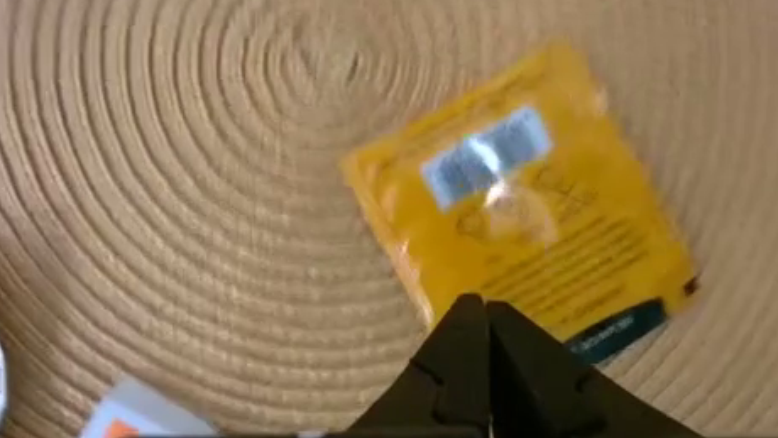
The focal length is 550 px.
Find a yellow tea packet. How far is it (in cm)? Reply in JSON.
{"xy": [506, 197], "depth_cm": 13.5}
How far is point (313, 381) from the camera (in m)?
0.139
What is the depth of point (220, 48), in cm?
13.5
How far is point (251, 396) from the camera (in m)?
0.139
